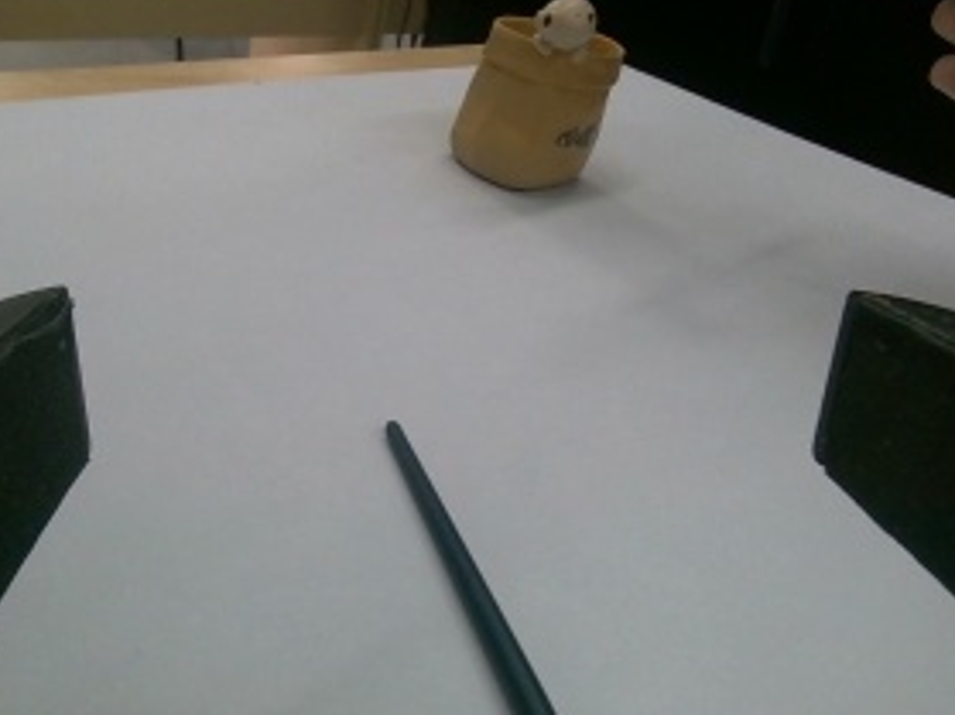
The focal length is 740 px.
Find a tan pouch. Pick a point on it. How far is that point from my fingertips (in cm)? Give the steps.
Where the fingertips would meet: pixel (440, 346), depth ≈ 11.2 cm
Tan pouch: pixel (532, 111), depth ≈ 38.3 cm
Ahead = object depth - fingertip depth = 38.3 - 11.2 = 27.1 cm
Right of the fingertips ≈ 7.4 cm
Down from the fingertips ≈ -10.6 cm
Distance = √(ahead² + right² + down²) = √(27.1² + 7.4² + (-10.6)²) = 30.0 cm
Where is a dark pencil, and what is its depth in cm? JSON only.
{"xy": [450, 552], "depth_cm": 19.2}
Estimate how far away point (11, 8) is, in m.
1.435
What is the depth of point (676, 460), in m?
0.245
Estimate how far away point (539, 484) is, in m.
0.225
